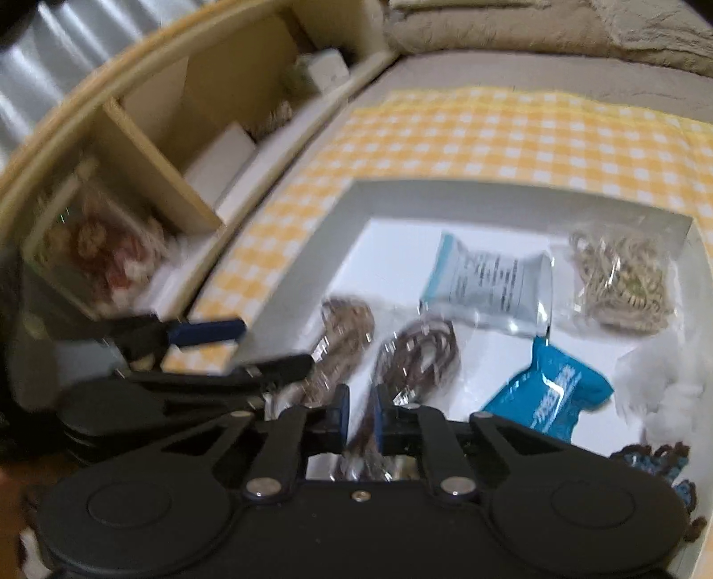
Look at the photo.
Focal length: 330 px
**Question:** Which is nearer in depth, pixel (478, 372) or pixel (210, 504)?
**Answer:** Pixel (210, 504)

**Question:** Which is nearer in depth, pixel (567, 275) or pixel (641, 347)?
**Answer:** Pixel (641, 347)

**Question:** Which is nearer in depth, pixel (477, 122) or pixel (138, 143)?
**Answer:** Pixel (138, 143)

